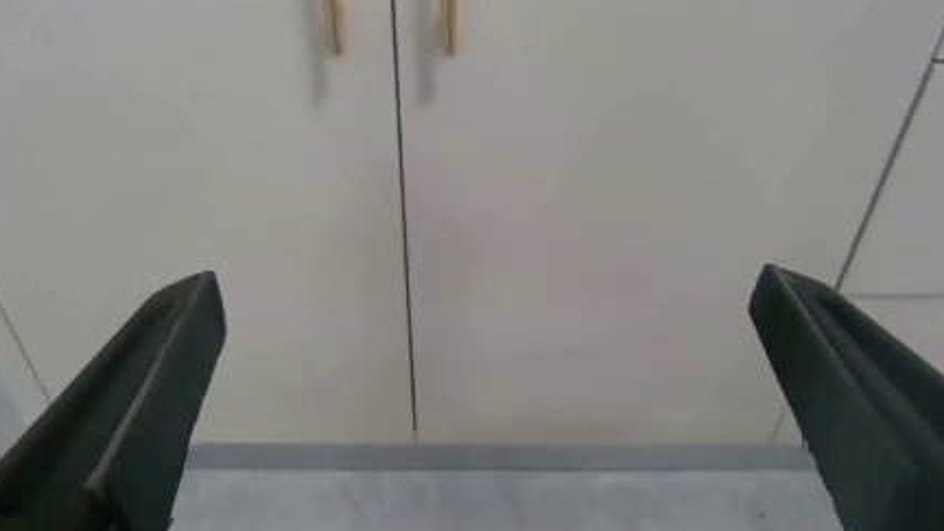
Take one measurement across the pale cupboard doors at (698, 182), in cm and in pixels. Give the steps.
Real span ~ 39.7 cm
Edges: (409, 182), (872, 182)
Span in pixels = 872 - 409 = 463 px
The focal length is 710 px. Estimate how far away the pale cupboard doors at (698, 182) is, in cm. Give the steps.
Depth = focal length * real span / span in pixels = 710 * 39.7 / 463 = 60.9 cm
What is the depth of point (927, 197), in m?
0.619
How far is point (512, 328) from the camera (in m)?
0.707
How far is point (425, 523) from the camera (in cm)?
86.1
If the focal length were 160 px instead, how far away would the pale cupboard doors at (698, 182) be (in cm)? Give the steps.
Depth = focal length * real span / span in pixels = 160 * 39.7 / 463 = 13.7 cm
